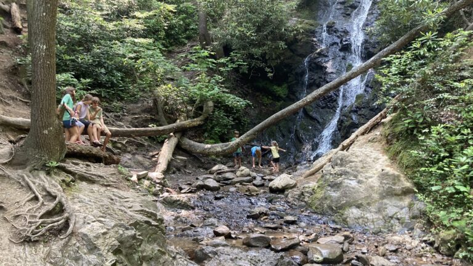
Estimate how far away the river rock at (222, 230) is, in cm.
632.8
